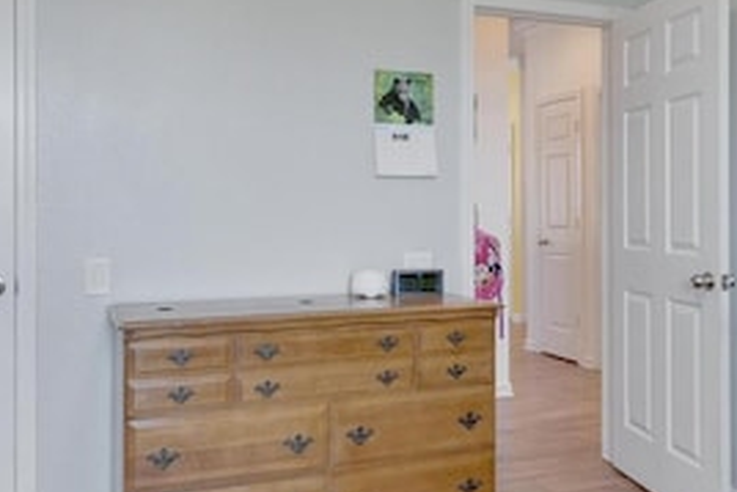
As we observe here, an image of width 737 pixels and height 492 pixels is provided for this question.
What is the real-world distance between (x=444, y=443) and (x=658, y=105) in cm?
163

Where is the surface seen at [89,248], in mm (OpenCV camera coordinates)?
(-1011, 2, 2527)

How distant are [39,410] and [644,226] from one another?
8.17ft

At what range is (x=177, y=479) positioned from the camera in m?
2.21

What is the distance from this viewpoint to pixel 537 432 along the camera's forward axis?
156 inches

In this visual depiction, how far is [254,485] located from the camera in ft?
7.53

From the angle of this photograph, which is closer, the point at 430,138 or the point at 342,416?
the point at 342,416

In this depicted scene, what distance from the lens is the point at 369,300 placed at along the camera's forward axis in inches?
106

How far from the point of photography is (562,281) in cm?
577

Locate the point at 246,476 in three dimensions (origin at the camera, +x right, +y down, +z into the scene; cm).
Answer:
(-39, 72, 229)

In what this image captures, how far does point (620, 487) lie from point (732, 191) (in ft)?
4.45

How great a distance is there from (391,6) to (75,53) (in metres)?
1.28

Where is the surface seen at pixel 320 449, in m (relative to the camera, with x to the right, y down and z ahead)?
(-0.16, 0.66, 2.38)

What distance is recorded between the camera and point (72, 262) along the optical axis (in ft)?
8.22

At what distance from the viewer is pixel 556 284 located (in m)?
5.84

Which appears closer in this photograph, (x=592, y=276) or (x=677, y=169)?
(x=677, y=169)

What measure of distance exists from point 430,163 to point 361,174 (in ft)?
1.02

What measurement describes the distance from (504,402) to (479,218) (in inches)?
79.1

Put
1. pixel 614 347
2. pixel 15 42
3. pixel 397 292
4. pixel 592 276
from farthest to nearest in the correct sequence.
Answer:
1. pixel 592 276
2. pixel 614 347
3. pixel 397 292
4. pixel 15 42

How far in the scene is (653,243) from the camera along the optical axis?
9.95 feet

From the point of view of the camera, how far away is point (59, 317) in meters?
2.50

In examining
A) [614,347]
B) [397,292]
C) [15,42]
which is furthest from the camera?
[614,347]

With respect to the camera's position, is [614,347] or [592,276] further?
[592,276]
